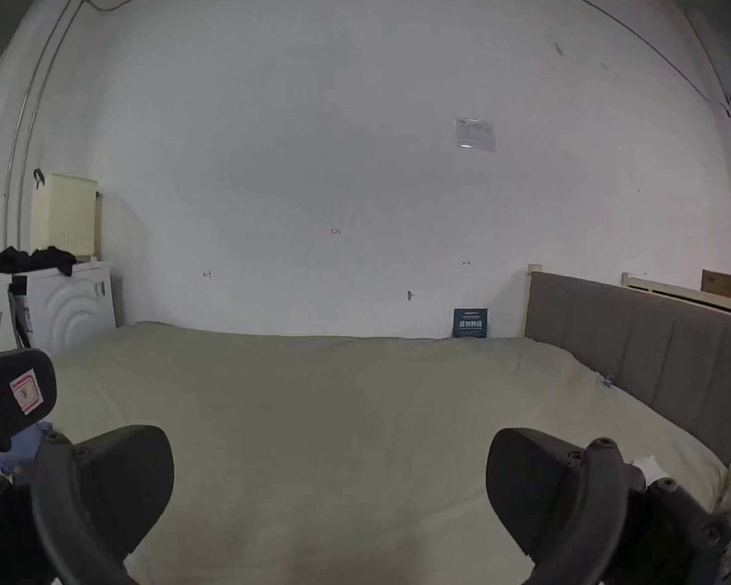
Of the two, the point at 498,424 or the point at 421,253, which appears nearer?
the point at 498,424

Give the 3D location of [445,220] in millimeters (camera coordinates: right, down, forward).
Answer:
(370, -329, 1247)

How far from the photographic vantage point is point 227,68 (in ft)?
3.566

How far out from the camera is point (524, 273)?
4.235 feet

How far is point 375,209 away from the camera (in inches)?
48.47

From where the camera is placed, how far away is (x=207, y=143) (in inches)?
45.32

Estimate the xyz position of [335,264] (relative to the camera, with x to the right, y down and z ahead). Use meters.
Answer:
(-0.133, -0.125, 1.258)

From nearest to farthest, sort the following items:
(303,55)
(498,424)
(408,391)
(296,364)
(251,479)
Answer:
(251,479) < (498,424) < (408,391) < (296,364) < (303,55)

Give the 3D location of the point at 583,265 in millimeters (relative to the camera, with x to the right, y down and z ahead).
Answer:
(1231, -151, 1295)

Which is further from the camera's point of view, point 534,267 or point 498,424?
point 534,267

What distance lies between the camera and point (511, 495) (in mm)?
71

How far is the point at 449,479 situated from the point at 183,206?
1533 mm

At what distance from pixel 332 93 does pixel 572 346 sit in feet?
4.894

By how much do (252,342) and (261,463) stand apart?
71.8 centimetres

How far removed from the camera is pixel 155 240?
1.210m

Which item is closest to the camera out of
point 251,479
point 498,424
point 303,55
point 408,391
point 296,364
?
point 251,479

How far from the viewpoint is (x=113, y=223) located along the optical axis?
1.179 m

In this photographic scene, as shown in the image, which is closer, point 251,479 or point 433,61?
point 251,479

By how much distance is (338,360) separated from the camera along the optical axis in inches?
37.19

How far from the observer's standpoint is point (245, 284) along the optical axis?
125.5cm

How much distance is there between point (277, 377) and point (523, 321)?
47.16 inches

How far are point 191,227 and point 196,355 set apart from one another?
2.317 ft

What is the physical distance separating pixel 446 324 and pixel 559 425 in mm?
811
